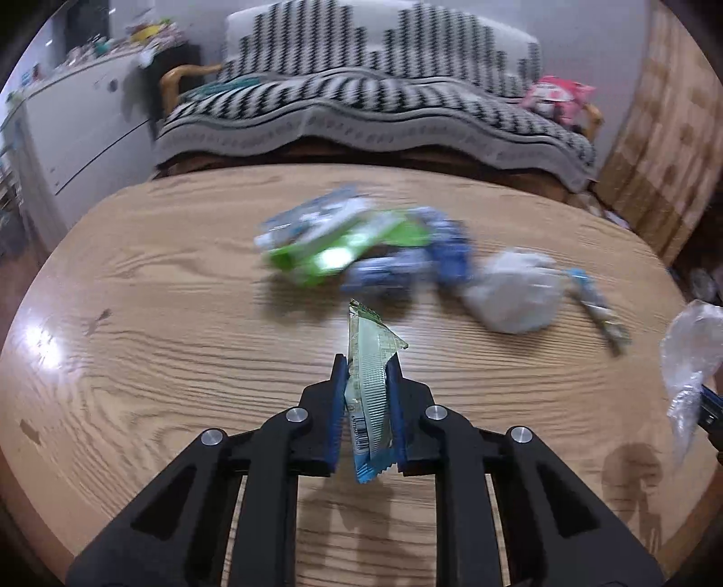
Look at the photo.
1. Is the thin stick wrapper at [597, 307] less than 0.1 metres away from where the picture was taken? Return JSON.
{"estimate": false}
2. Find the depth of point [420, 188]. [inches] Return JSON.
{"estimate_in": 13.3}
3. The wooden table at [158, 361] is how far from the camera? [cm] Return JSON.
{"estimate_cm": 16.9}
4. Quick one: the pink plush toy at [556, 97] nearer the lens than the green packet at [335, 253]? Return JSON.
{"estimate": false}
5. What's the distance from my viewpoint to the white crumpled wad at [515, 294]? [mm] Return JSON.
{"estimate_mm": 182}
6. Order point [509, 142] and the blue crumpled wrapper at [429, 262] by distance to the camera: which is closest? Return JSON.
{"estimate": "blue crumpled wrapper at [429, 262]"}
